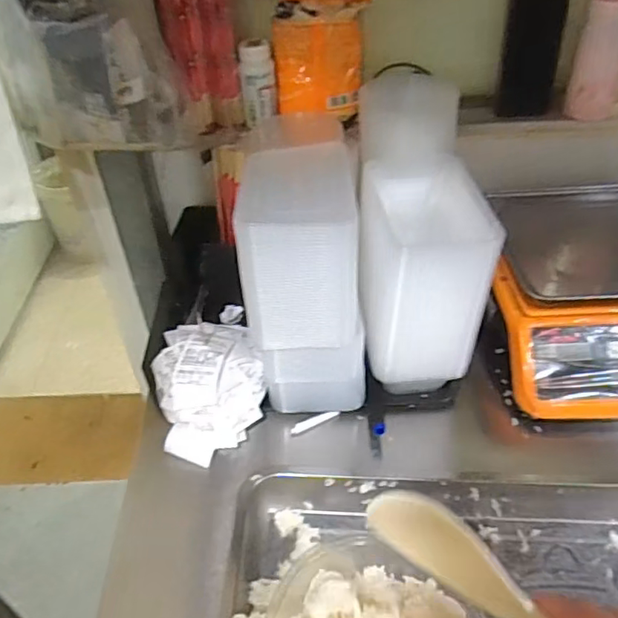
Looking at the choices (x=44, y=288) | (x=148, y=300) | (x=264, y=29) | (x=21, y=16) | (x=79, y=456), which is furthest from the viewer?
(x=44, y=288)

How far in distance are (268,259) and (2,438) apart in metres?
1.748

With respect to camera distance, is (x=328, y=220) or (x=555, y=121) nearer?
(x=328, y=220)

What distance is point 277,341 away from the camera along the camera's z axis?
0.615 meters

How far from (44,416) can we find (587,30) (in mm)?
1929

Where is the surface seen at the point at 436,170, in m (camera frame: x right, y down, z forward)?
(0.153, -0.166, 0.671)

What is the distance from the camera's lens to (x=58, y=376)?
2197 mm

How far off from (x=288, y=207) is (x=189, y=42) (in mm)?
300

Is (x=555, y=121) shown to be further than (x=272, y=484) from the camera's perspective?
Yes

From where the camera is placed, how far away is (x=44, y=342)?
2.295 metres

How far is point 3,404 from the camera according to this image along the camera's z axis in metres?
1.974

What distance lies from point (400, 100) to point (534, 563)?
53.7 cm

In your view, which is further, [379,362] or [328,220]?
[379,362]

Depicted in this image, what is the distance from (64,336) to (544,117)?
208.2 centimetres

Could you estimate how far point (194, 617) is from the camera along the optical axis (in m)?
0.567

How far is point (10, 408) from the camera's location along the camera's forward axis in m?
1.969

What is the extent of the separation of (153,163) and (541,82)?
0.551 metres

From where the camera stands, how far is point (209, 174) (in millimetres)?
771

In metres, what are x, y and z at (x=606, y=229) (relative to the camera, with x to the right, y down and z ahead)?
(0.495, -0.131, 0.931)

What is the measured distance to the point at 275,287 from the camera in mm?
577

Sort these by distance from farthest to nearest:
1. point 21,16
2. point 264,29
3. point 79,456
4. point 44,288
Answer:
point 44,288 → point 79,456 → point 264,29 → point 21,16

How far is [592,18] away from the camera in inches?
28.17

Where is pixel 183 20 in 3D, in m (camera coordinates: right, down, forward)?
(-0.150, -0.343, 0.665)
